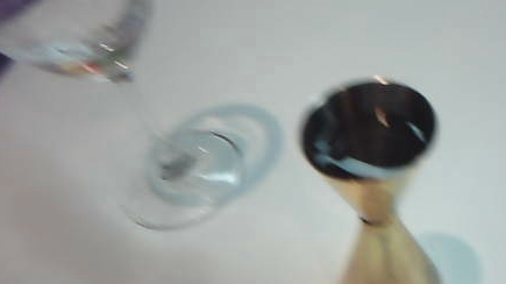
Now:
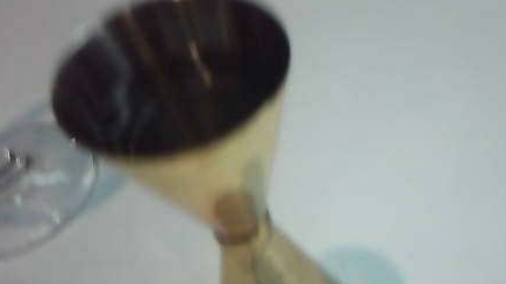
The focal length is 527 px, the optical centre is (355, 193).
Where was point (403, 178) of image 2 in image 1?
[474, 182]
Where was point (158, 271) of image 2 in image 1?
[291, 243]
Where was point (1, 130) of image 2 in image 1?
[164, 131]
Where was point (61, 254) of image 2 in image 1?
[219, 227]
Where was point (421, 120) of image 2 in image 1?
[490, 135]
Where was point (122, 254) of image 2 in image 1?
[264, 229]
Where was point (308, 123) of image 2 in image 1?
hidden
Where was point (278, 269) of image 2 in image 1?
[395, 245]
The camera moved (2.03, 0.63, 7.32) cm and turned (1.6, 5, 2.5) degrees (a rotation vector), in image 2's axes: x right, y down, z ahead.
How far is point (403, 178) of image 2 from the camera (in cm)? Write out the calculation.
Match in image 1: (474, 182)
Lens distortion: small
Corrected for the turn = (474, 182) rotated by (-1.6, -5, -2.5) degrees = (426, 193)
Disparity in x = 426 - 403 = 23 px
Pixels from centre = 426 - 355 = 71 px
Depth = (focal length * move right - pixels from centre * move ahead) / disparity = (527 * 2.03 - 71 * 7.32) / 23 = (1069.81 - 519.72) / 23 = 550.09 / 23 = 23.9 cm
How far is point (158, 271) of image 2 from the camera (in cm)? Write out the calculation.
Match in image 1: (291, 243)
Lens distortion: small
Corrected for the turn = (291, 243) rotated by (-1.6, -5, -2.5) degrees = (246, 263)
Disparity in x = 246 - 158 = 88 px
Pixels from centre = 246 - 355 = -109 px
Depth = (focal length * move right - pixels from centre * move ahead) / disparity = (527 * 2.03 - (-109) * 7.32) / 88 = (1069.81 - (-797.88)) / 88 = 1867.69 / 88 = 21.2 cm
